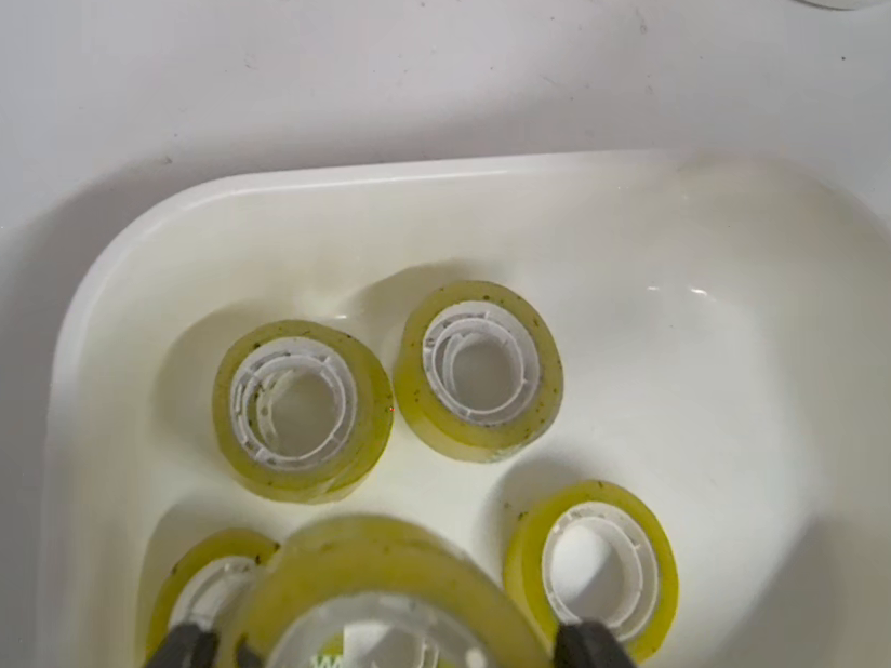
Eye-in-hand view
What's the distance to the loose rolls seen at (303, 409) from the camera position? No need to be exact.
21 cm
3 cm wide hole, the loose rolls seen at (303, 409) pass or not
Write 1 for yes and 0 for no.
0
